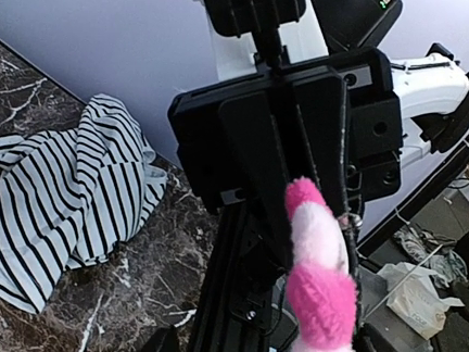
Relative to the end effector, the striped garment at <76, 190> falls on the left.
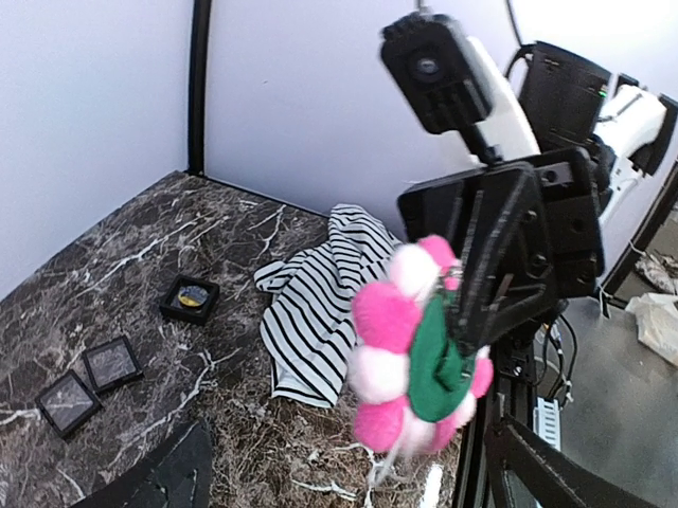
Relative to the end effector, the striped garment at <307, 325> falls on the left.
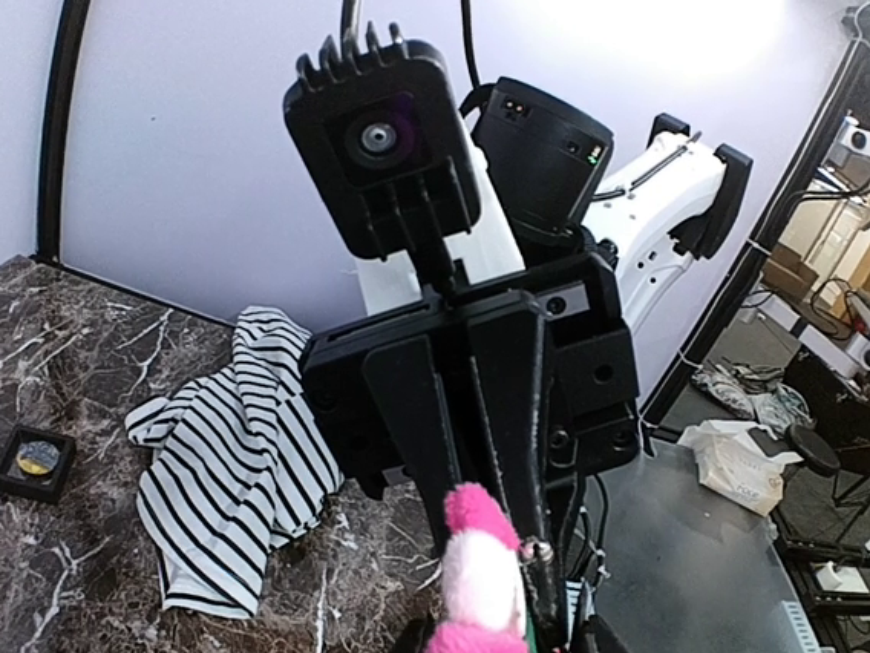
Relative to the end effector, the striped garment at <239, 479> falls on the left.
